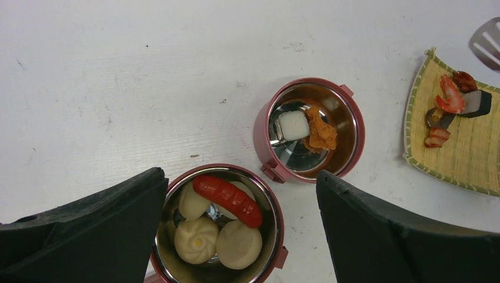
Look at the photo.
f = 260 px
Suppose the planner mirrors the frame horizontally. Which side, right or left, holds the shrimp? Left
If the arm was aimed at the red sausage but stopped at the shrimp, on which side of its target did it miss, left or right? Right
In a NumPy image array indexed as img[row, col] with row 0 at the top, is the row index of the shrimp smaller than that of the red sausage? Yes
